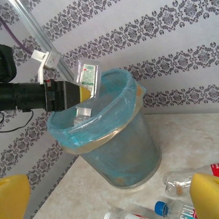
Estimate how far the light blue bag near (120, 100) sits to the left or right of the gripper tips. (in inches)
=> 1.1 in right
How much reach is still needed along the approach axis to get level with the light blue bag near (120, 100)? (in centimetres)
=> 31.0 cm
